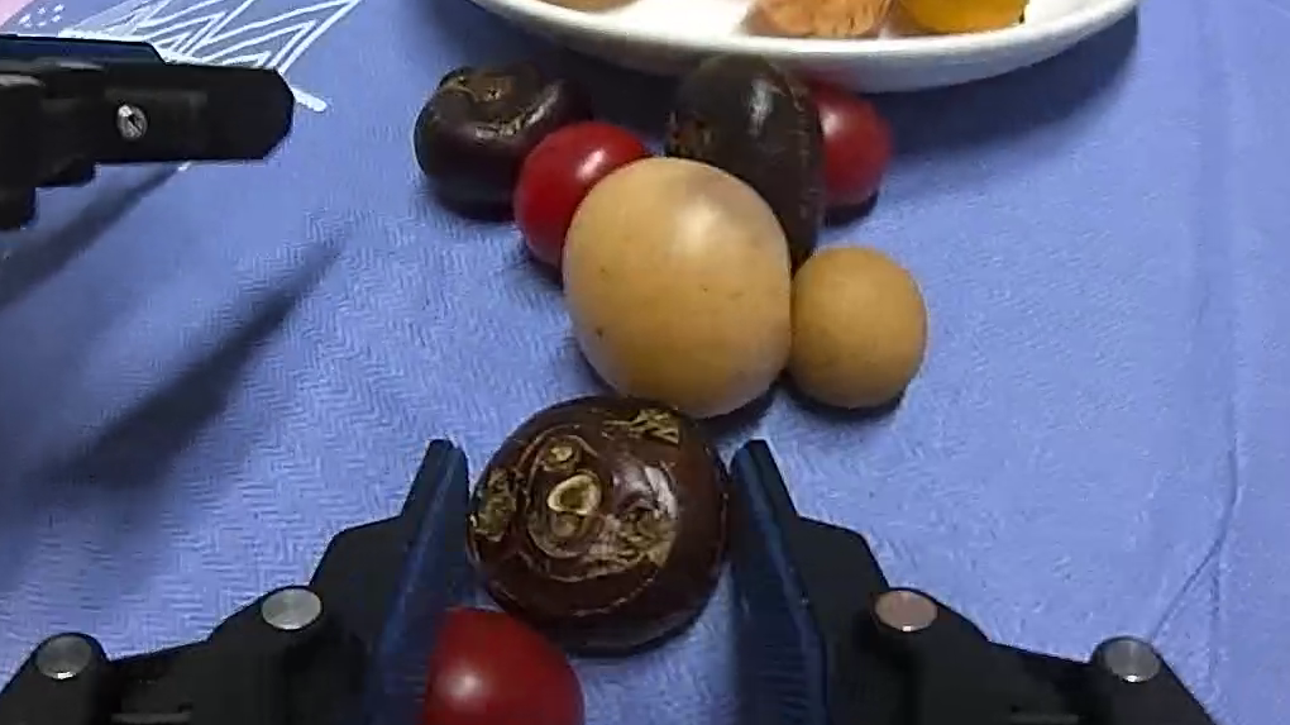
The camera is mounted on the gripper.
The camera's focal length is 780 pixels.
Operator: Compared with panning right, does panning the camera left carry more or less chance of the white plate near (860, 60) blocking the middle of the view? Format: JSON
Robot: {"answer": "less"}
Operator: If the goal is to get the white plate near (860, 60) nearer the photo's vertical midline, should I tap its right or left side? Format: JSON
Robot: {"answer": "right"}
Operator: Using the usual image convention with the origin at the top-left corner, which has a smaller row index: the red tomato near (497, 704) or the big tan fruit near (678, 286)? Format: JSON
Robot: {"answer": "the big tan fruit"}
